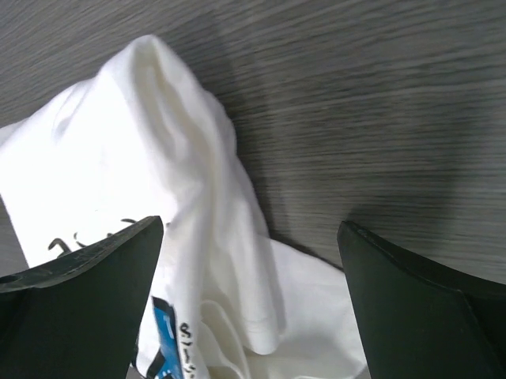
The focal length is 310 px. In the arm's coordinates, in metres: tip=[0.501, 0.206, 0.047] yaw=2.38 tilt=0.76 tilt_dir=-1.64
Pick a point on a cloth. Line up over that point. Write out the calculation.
Cloth: at (134, 144)
Spot straight below the gripper: (259, 218)
Offset right in the picture ~ -0.048 m
Offset up in the picture ~ 0.039 m
Picture right, in the arm's axes = (cos(yaw), sin(yaw)) = (cos(2.38), sin(2.38)) = (-0.724, 0.690)
Picture up, in the arm's axes = (-sin(yaw), cos(yaw)) = (-0.690, -0.724)
Move = offset right * picture right + offset up * picture up = -0.048 * (-0.724, 0.690) + 0.039 * (-0.690, -0.724) = (0.008, -0.061) m
New position = tip + move = (0.501, 0.206) + (0.008, -0.061) = (0.509, 0.145) m
Distance to move = sqrt(0.008**2 + (-0.061)**2) = 0.062 m
Lined up already (within 0.02 m)? 0.062 >= 0.02, so no
